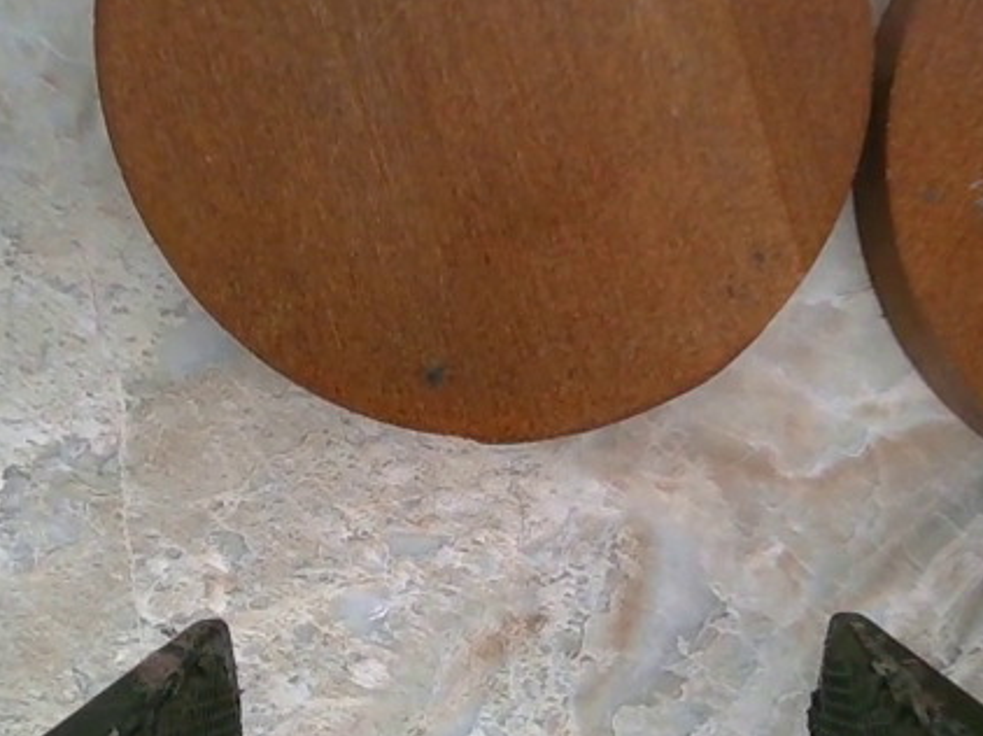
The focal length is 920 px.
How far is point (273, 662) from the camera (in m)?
0.140
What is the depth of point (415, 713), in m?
0.142
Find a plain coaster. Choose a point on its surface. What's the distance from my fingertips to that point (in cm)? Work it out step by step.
Where the fingertips would meet: pixel (527, 668), depth ≈ 9.6 cm
Plain coaster: pixel (485, 105), depth ≈ 12.7 cm
Ahead = object depth - fingertip depth = 12.7 - 9.6 = 3.1 cm
Right of the fingertips ≈ -0.5 cm
Down from the fingertips ≈ -6.7 cm
Distance = sqrt(ahead^2 + right^2 + down^2) = sqrt(3.1^2 + (-0.5)^2 + (-6.7)^2) = 7.4 cm
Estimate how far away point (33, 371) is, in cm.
13.4
